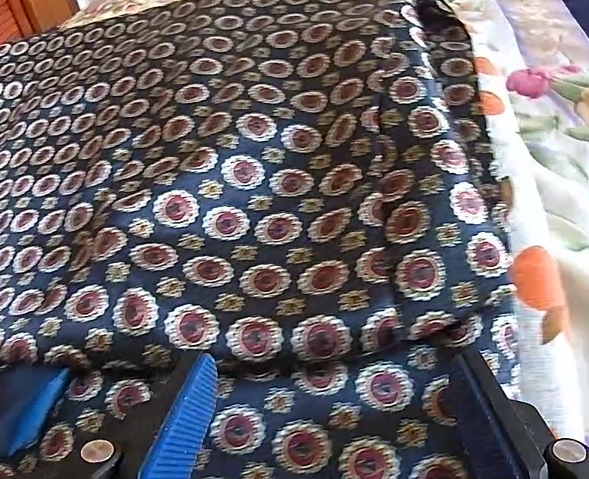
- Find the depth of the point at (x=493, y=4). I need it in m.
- 0.867 m
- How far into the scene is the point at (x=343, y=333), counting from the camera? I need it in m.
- 0.134 m
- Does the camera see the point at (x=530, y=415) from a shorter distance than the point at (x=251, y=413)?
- yes
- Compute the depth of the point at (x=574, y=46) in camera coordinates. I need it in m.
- 0.725 m
